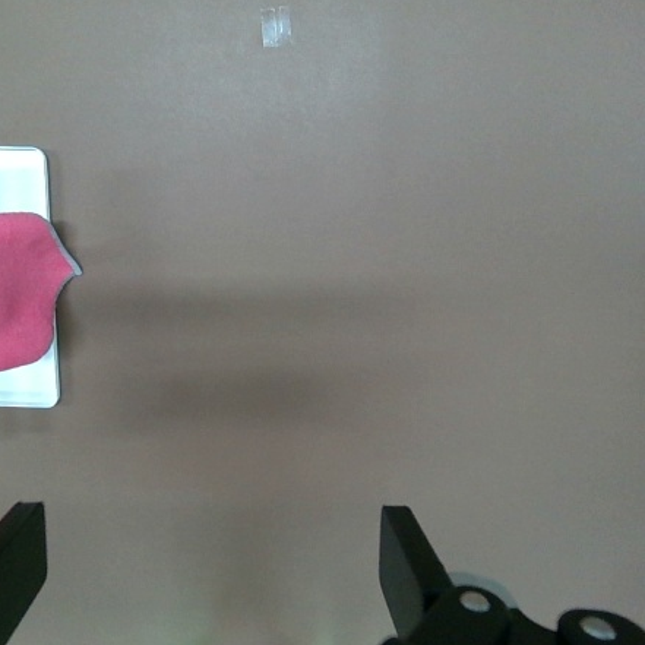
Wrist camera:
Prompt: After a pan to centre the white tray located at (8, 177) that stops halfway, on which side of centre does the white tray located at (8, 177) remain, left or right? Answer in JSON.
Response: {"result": "left"}

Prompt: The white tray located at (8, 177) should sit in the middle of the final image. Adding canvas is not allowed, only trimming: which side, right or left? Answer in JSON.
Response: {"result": "right"}

